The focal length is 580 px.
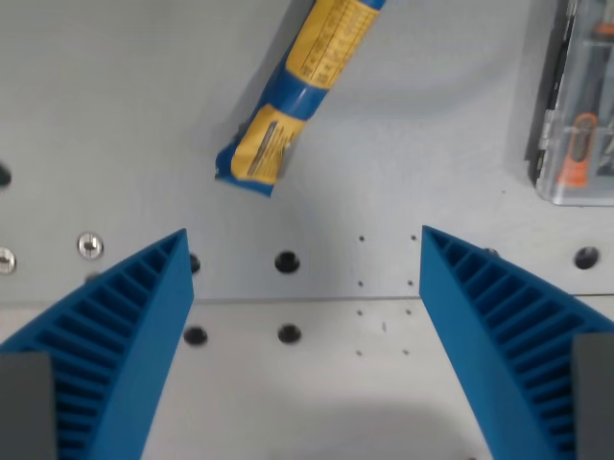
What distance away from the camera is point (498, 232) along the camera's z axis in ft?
1.334

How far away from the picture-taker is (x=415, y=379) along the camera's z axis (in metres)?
0.460

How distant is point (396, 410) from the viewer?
47.3cm

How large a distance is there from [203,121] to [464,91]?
16.4cm

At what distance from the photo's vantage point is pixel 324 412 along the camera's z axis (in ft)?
1.552

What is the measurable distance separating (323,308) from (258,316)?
0.049 metres

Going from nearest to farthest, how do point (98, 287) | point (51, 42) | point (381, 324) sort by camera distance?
point (98, 287)
point (51, 42)
point (381, 324)

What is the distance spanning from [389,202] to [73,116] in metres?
0.210

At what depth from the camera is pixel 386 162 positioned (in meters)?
0.382

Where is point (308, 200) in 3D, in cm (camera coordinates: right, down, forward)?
(-0.1, -2.4, 39.2)

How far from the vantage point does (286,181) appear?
0.386 m

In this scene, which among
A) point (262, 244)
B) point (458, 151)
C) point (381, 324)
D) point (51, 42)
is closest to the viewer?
point (51, 42)

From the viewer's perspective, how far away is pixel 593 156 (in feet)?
1.198

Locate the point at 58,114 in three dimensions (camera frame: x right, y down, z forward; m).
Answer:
(-0.156, -0.075, 0.362)

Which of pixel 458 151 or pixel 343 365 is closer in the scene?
pixel 458 151

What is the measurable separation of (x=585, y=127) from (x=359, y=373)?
239 millimetres

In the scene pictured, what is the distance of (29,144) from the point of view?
14.58 inches

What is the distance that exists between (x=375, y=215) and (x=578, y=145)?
0.133 m

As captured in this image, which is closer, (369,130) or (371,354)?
(369,130)

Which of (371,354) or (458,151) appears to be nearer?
(458,151)

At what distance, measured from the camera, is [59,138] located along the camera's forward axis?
369 mm

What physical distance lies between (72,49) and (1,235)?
0.460ft

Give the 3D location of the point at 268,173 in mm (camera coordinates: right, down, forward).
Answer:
(-26, -38, 354)
